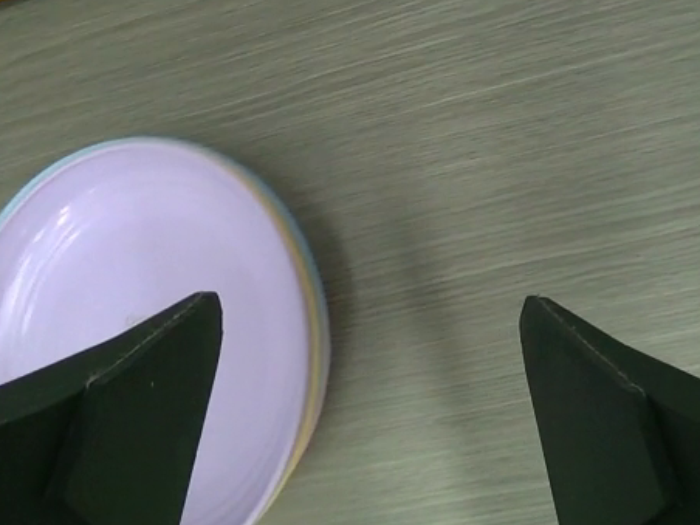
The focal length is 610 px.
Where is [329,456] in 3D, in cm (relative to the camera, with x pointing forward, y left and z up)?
(30.3, 1.0, -9.5)

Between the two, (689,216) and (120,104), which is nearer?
(689,216)

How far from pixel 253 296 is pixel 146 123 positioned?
0.399ft

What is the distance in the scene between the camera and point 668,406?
0.266ft

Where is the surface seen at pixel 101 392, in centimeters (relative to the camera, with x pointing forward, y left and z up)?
(9.1, 3.6, -1.9)

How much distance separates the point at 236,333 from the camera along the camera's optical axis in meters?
0.304

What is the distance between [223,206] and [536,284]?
157mm

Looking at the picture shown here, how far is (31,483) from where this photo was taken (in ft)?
0.242

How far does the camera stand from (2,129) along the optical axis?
0.360 meters

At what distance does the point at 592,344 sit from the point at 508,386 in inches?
7.29

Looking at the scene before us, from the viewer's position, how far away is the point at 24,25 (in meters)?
0.362

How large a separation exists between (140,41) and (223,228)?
12.7 cm

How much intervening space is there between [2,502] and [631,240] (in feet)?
0.899

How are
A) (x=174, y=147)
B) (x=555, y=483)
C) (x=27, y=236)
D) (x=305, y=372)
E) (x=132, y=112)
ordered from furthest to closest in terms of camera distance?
(x=132, y=112), (x=27, y=236), (x=174, y=147), (x=305, y=372), (x=555, y=483)

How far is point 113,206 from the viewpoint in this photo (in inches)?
12.73

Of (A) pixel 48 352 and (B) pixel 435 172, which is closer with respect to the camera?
(B) pixel 435 172

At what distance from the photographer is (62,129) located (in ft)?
1.152

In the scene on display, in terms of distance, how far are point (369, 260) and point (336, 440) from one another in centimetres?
9.0

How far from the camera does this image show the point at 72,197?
0.317 meters

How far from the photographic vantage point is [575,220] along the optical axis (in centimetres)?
28.6

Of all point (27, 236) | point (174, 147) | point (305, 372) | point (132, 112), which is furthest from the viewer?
point (132, 112)

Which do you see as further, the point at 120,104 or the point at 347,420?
the point at 120,104

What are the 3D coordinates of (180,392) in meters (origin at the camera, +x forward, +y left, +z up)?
(0.126, 0.034, -0.026)
